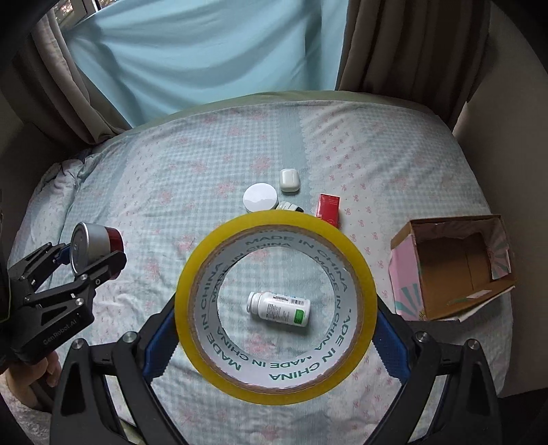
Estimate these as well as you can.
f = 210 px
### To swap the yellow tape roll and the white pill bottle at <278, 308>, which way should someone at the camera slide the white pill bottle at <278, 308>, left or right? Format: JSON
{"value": "left"}

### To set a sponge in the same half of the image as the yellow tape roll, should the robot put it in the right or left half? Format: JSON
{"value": "left"}

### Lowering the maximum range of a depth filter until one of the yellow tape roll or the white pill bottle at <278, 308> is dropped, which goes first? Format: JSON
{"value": "the white pill bottle"}

